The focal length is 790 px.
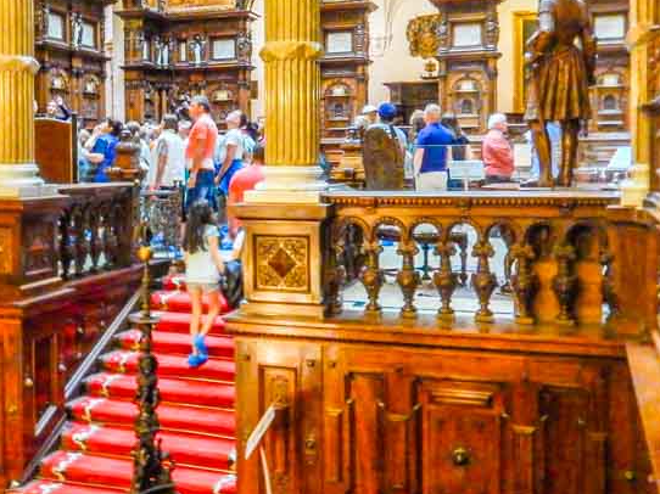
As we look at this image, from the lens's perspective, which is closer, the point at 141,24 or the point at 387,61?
the point at 141,24

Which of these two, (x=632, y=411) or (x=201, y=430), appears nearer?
(x=632, y=411)

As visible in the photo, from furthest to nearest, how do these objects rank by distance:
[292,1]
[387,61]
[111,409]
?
1. [387,61]
2. [111,409]
3. [292,1]

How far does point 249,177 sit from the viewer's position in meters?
6.31

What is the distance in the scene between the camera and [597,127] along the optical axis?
1476cm

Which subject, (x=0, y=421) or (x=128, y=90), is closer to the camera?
(x=0, y=421)

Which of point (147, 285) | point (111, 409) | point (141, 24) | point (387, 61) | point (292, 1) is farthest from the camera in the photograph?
point (387, 61)

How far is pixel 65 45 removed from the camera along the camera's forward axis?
13.1m

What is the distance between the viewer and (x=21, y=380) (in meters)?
5.67

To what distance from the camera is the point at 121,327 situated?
23.5 feet

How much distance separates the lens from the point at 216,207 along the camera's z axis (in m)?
8.26

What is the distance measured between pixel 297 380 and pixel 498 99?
14.7 m

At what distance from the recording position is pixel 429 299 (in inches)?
241

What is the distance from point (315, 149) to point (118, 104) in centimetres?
1266

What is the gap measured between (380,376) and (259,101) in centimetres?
1598

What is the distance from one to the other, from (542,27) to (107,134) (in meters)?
6.12

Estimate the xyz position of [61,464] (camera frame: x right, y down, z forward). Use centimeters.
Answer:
(-202, 163, 583)

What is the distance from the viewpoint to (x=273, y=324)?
507 centimetres

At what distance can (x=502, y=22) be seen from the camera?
731 inches

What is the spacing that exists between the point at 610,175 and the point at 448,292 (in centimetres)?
704

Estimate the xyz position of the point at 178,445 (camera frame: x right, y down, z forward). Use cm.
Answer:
(-113, 147, 586)

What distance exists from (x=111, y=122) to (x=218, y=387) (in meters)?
4.89

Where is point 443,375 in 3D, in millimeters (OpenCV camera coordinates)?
(663, 759, 4911)
